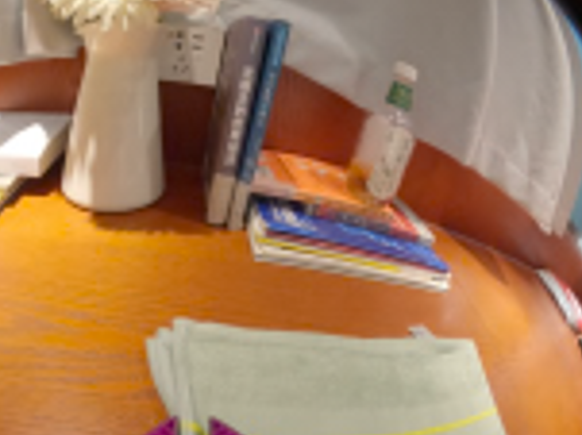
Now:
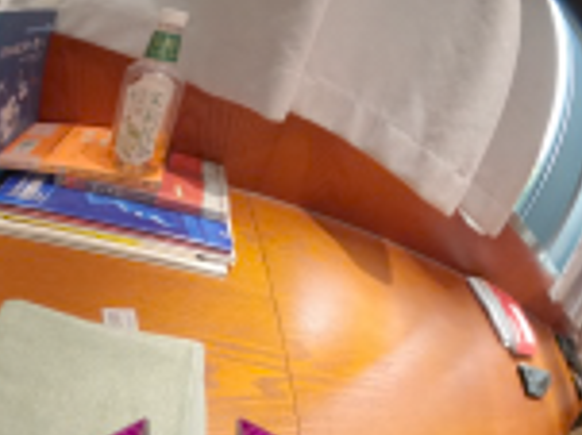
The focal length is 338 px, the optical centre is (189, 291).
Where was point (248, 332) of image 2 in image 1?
[475, 332]
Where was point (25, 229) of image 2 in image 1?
[312, 259]
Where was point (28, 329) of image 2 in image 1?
[384, 353]
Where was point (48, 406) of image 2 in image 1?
[429, 411]
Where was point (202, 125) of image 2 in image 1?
hidden
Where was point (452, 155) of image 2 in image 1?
[548, 185]
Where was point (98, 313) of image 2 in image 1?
[409, 332]
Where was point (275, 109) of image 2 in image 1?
[467, 158]
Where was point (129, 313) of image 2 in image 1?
[424, 328]
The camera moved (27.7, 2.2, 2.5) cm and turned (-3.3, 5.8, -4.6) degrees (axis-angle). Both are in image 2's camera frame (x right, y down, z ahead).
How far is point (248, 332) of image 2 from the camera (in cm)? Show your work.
In image 1: (475, 332)
Lens distortion: too large to triangulate
Depth by eye: about 33.0 cm
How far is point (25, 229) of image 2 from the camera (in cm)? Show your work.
In image 1: (312, 259)
Lens distortion: too large to triangulate
Depth by eye: about 33.1 cm
